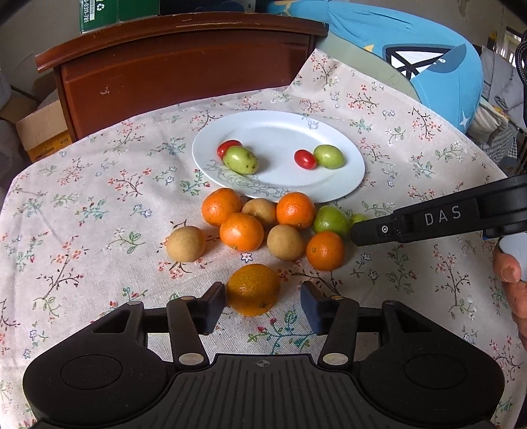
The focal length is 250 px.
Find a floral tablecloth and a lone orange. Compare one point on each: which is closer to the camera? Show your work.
Floral tablecloth: pixel (98, 214), depth ≈ 20.7 cm
Lone orange: pixel (252, 289), depth ≈ 13.3 cm
Compare the depths: 13.3 < 20.7
Closer: lone orange
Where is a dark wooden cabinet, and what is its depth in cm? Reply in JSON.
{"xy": [184, 66], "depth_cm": 30.8}
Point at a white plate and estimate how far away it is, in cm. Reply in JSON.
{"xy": [283, 131], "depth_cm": 32.5}
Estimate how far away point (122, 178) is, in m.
0.245
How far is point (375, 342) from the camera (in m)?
0.147
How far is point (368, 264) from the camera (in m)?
0.195
